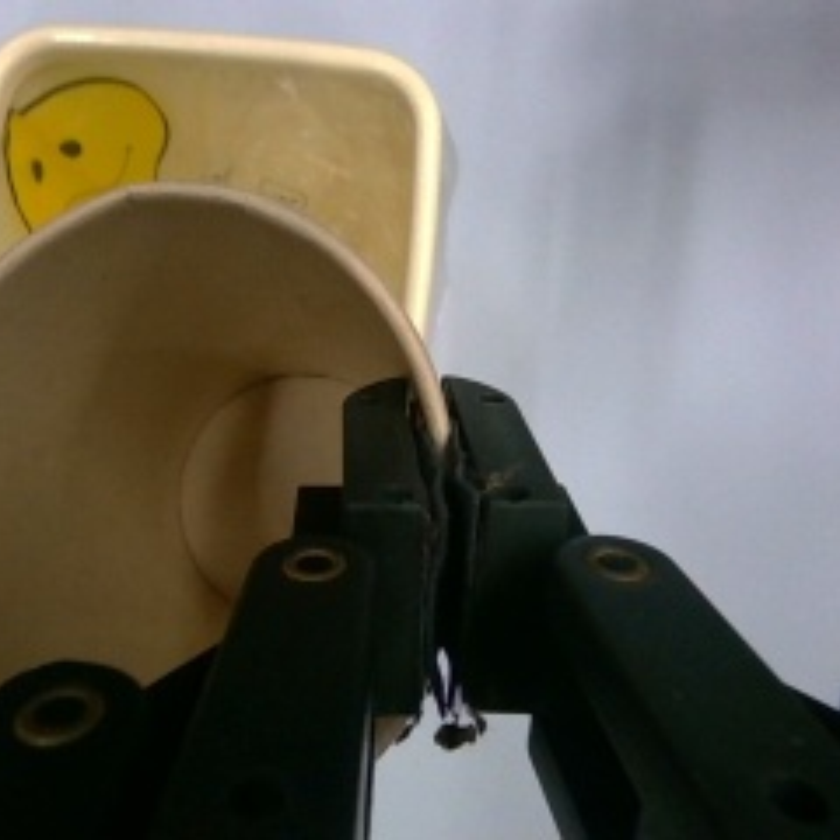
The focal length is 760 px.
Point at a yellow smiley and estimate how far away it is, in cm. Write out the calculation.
Location: (89, 134)
Edge pixels: (8, 174), (160, 111)
Apparent size = sqrt((160 - 8)**2 + (174 - 111)**2) = 165 px
Actual size ~ 6.1 cm
Distance from the camera = focal length * actual size / apparent size = 760 * 6.1 / 165 = 28.1 cm
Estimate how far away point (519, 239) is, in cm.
38.9
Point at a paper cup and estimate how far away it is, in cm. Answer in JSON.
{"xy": [152, 358], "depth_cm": 16.5}
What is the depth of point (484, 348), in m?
0.39
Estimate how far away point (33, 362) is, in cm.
12.9
